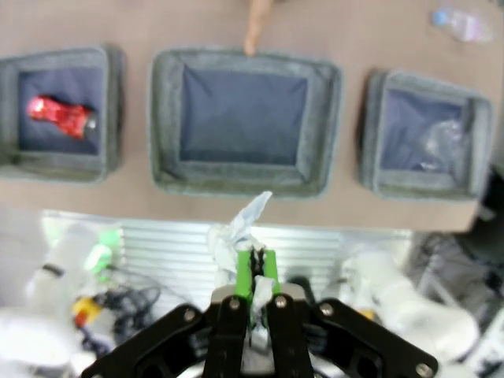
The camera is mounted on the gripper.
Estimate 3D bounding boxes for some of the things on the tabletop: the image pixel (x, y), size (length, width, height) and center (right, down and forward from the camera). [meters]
1. gray fabric bin: [422, 138]; [0.301, 0.226, 0.080]; [0.344, -0.098, 0.478] m

